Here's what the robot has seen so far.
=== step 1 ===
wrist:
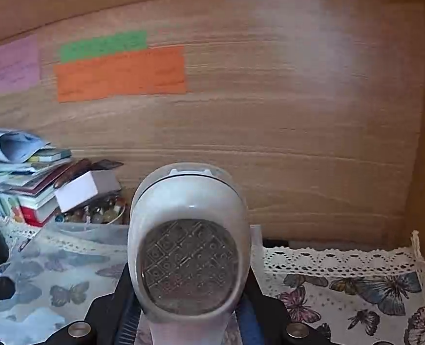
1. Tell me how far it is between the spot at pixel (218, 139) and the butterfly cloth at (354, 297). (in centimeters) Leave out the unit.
26.3
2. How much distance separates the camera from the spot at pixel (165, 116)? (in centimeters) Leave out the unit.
40.4
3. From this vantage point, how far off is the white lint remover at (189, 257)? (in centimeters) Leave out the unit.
9.6
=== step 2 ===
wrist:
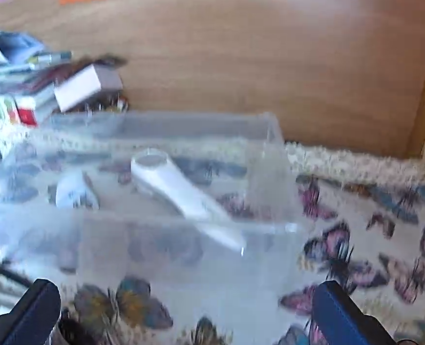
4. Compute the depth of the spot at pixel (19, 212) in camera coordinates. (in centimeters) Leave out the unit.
17.9
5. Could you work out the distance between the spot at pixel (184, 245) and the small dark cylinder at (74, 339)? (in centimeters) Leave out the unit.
10.4
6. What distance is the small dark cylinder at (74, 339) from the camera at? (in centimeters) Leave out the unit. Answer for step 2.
17.0
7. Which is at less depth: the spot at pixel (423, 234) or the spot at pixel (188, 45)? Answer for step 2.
spot at pixel (423, 234)
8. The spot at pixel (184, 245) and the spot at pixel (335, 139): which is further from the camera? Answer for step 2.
spot at pixel (335, 139)
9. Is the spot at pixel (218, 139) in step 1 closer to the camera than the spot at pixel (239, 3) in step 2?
no
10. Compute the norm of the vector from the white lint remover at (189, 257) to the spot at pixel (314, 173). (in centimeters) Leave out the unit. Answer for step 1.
33.7
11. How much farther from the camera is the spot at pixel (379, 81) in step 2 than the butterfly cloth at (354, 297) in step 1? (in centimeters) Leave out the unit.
5.6
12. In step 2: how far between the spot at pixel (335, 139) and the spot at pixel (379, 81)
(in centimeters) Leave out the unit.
10.8
